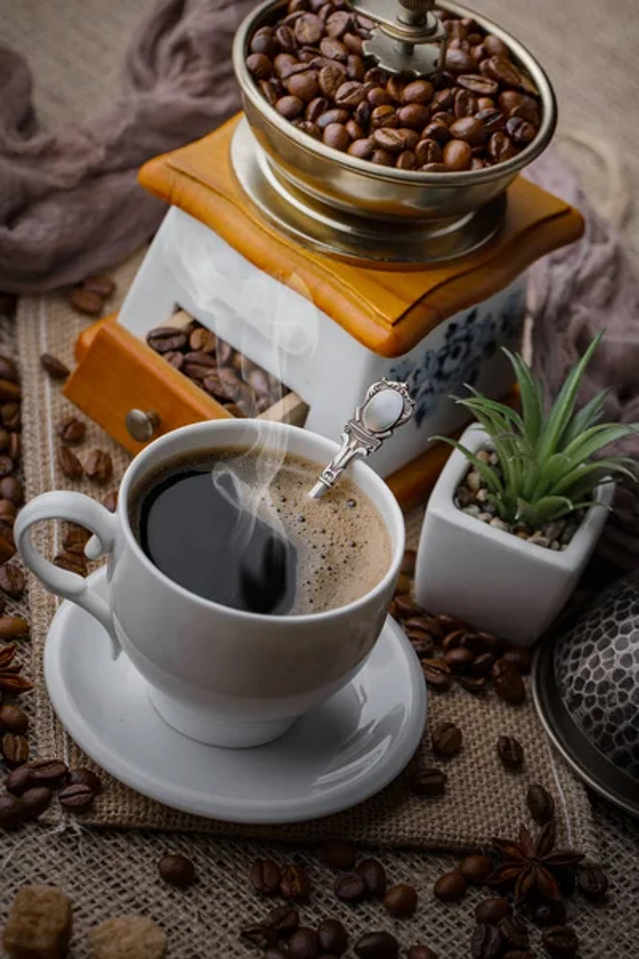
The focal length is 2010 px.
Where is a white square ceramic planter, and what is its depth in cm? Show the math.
Position in the image: (496, 561)
Opposite edges: (422, 528), (569, 595)
Size in the image = sqrt((569 - 422)^2 + (595 - 528)^2) = 162 px
Real size: about 6.1 cm
Distance = focal length * real size / size in the image = 2010 * 6.1 / 162 = 75.7 cm
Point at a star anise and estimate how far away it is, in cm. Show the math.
Position in the image: (532, 863)
Opposite edges: (492, 873), (582, 855)
Size in the image = sqrt((582 - 492)^2 + (873 - 855)^2) = 92 px
Real size: about 3.2 cm
Distance = focal length * real size / size in the image = 2010 * 3.2 / 92 = 69.9 cm
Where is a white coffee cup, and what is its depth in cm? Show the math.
Position in the image: (206, 635)
Opposite edges: (34, 501), (347, 680)
Size in the image = sqrt((347 - 34)^2 + (680 - 501)^2) = 361 px
Real size: about 11.4 cm
Distance = focal length * real size / size in the image = 2010 * 11.4 / 361 = 63.5 cm
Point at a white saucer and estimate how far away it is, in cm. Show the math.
Position in the image: (237, 777)
Opposite edges: (55, 707), (412, 752)
Size in the image = sqrt((412 - 55)^2 + (752 - 707)^2) = 360 px
Real size: about 12.2 cm
Distance = focal length * real size / size in the image = 2010 * 12.2 / 360 = 68.1 cm
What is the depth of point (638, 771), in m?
0.726
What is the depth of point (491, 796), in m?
0.722
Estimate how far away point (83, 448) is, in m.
0.823
